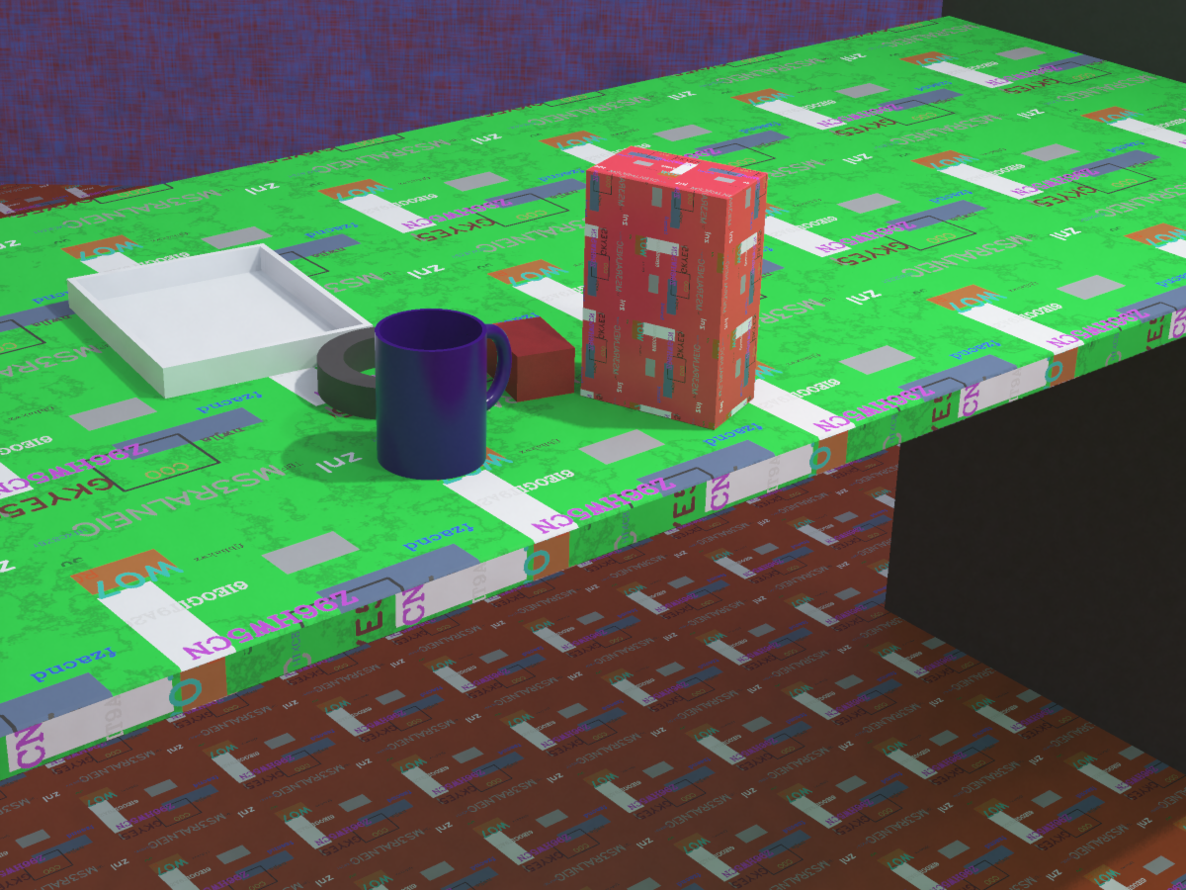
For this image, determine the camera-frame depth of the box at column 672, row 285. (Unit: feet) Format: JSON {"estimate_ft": 4.8}
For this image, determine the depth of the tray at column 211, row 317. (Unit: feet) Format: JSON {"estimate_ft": 5.4}
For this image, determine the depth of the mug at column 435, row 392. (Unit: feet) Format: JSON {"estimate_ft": 4.6}
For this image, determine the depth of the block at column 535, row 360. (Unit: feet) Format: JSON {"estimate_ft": 5.0}
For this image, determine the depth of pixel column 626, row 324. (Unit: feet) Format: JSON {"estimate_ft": 4.9}
